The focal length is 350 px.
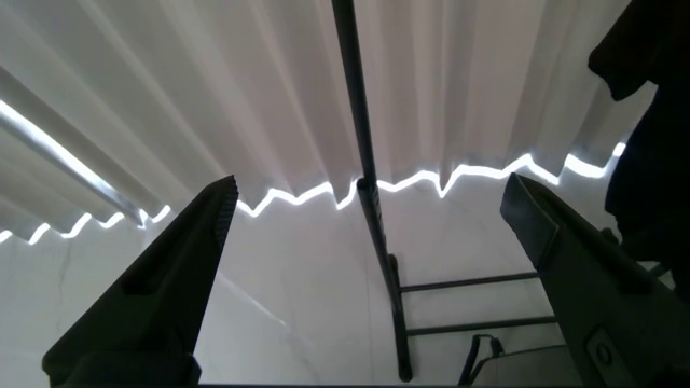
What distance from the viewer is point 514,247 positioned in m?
1.219

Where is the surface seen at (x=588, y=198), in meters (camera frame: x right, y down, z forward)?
(0.876, 0.014, 1.243)

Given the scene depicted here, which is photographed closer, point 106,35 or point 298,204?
point 106,35

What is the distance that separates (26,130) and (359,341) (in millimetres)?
1263

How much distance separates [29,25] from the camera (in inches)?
32.57

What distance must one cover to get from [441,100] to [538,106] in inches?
12.84

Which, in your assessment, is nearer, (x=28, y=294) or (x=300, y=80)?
(x=300, y=80)

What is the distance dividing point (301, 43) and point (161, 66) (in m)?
0.387

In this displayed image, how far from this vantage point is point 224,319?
124.7cm

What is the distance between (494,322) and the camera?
1.099 meters

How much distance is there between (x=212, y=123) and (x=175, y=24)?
1.093 ft

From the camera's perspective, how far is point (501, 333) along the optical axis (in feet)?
3.548

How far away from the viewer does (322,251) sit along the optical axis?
4.325 feet

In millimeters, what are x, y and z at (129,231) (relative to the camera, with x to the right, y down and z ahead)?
(-923, 158, 1510)

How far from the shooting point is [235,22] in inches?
33.84

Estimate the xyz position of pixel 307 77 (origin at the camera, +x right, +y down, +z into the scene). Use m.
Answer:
(-0.102, -0.342, 1.018)

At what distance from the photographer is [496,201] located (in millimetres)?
1291

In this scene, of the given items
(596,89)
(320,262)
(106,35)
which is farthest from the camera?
(320,262)

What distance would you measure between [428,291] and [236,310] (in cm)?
68.2

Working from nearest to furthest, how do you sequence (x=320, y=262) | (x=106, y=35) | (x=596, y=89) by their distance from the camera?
(x=106, y=35), (x=596, y=89), (x=320, y=262)

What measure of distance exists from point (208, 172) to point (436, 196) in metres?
0.879

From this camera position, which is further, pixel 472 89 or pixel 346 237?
pixel 346 237

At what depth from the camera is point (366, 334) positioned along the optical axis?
1.145 m
